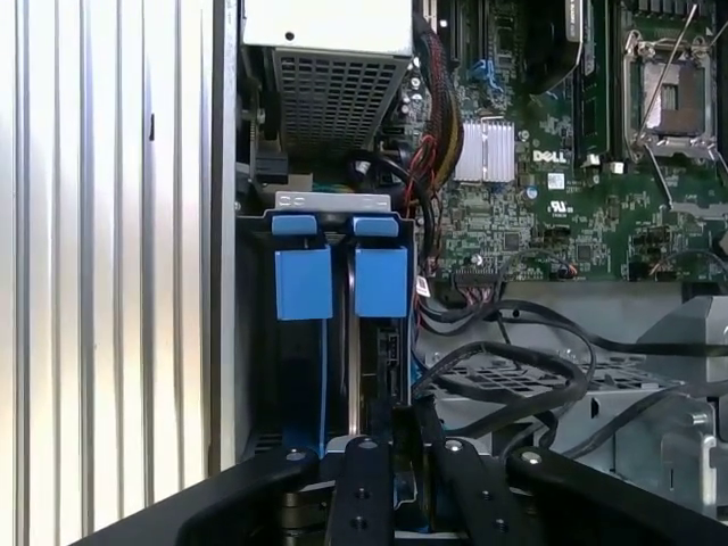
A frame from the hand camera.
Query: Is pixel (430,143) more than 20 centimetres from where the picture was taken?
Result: yes
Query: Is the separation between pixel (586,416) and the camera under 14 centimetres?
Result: no
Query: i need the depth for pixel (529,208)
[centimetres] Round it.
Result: I'd estimate 33 centimetres.
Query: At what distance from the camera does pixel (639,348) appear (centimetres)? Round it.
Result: 30 centimetres.
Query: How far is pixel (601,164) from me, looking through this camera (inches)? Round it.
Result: It's about 13 inches away.
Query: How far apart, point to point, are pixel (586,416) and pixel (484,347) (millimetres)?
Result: Close to 86 millimetres.
